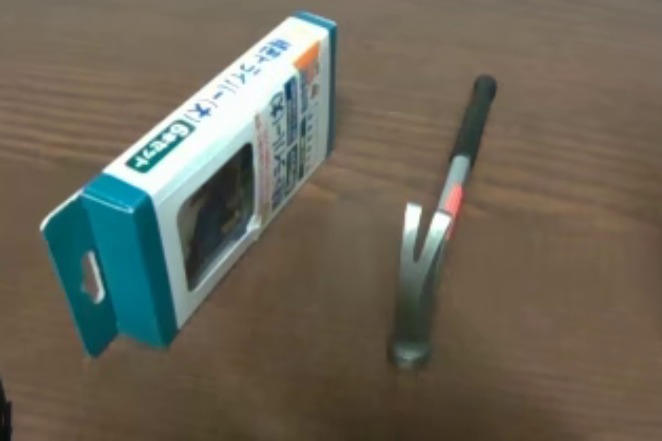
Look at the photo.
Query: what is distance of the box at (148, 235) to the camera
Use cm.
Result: Estimated at 22.4 cm.
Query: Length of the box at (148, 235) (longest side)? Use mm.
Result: close to 144 mm
